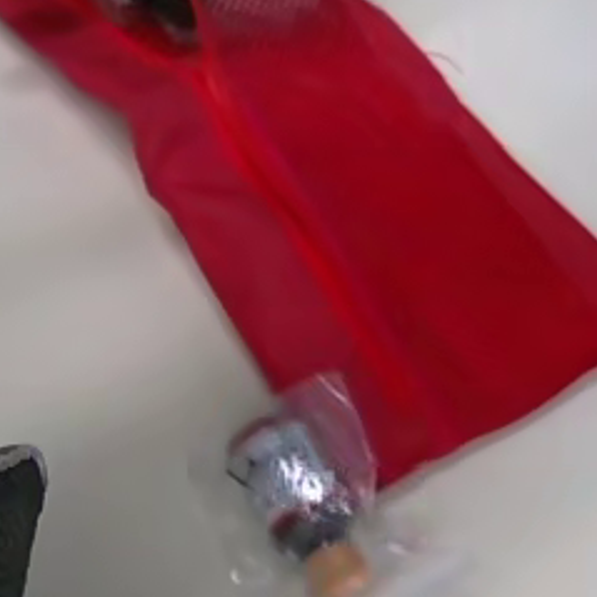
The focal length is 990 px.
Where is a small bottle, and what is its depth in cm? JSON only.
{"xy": [308, 508], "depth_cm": 31.3}
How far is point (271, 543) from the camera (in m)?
0.314
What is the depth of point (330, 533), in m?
0.311
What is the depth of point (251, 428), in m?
0.324
